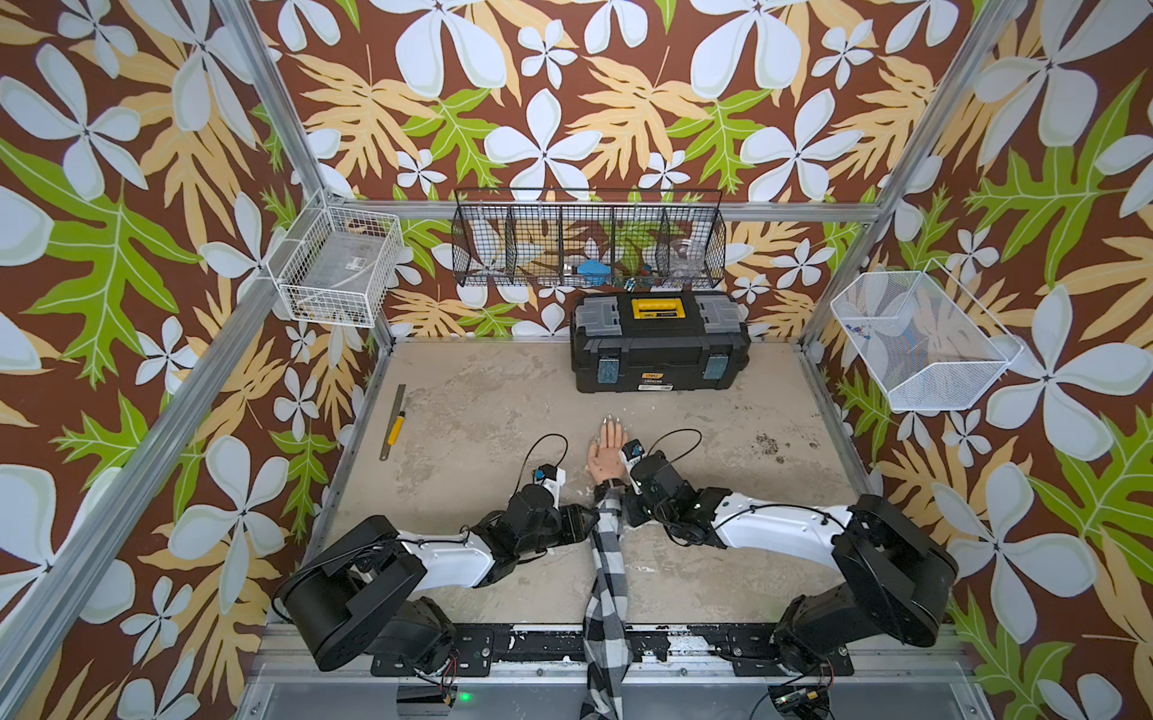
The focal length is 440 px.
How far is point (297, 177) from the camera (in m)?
0.88
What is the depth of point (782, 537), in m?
0.54
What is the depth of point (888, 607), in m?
0.44
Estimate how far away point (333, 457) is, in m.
1.03
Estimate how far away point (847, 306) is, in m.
1.09
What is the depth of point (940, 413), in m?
0.81
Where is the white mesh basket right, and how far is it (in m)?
(928, 344), 0.835 m
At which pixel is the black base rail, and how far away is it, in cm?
(750, 648), 76.2 cm
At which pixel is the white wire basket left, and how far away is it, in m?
(329, 265), 0.869 m
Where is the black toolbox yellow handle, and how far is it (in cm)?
(620, 341), 98.5 cm
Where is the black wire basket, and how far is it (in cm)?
(562, 237), 99.3 cm
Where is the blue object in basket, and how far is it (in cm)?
(590, 269), 96.1 cm
